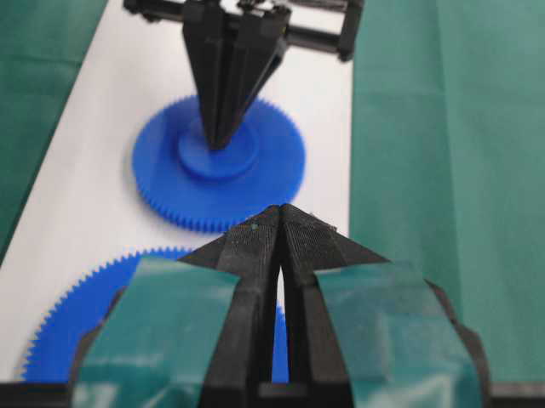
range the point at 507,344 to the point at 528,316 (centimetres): 2.5
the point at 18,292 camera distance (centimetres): 32.4
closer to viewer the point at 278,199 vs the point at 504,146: point at 278,199
